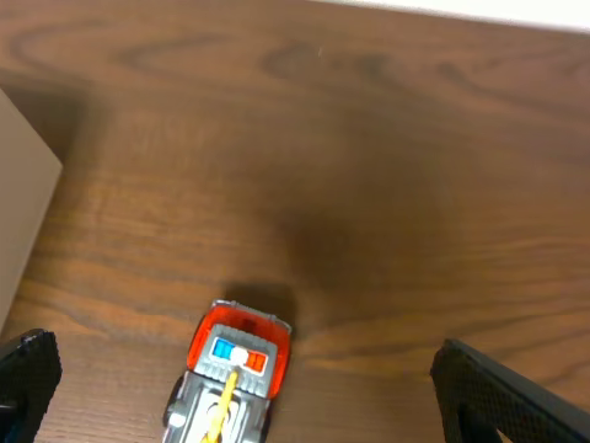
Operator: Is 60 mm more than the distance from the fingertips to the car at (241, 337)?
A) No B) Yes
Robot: A)
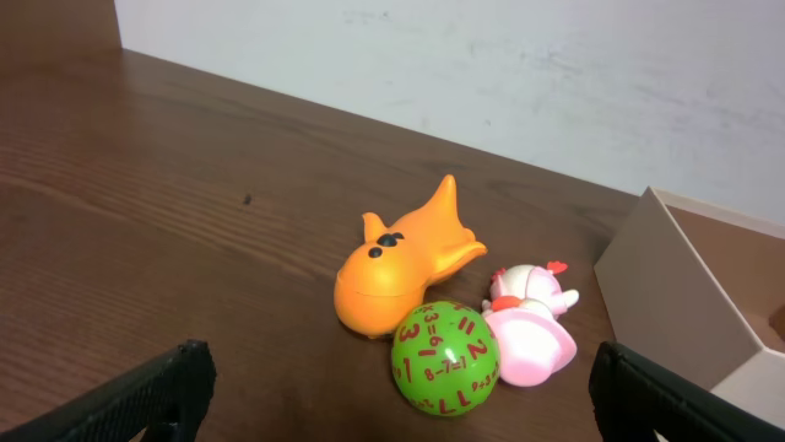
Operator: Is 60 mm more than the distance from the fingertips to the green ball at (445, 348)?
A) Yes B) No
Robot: B)
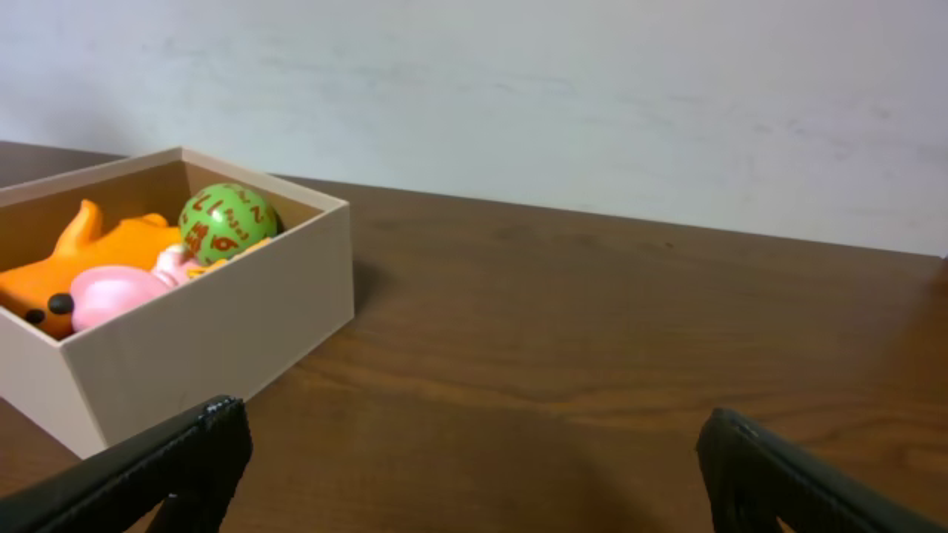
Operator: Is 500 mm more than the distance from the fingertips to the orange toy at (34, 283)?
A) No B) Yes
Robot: B)
